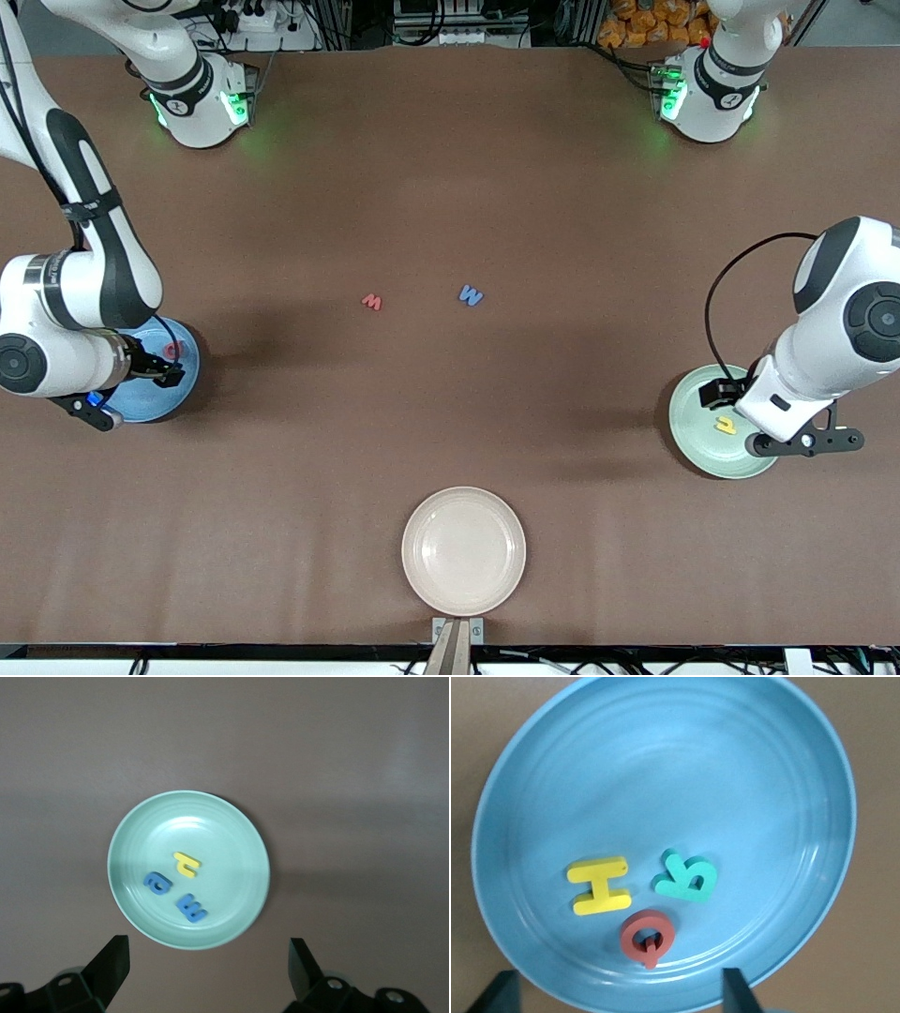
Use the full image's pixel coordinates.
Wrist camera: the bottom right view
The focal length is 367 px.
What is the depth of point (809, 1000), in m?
0.28
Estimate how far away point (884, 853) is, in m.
0.24
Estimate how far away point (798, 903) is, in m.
0.22
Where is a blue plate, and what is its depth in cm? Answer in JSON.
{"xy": [748, 756], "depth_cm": 19.1}
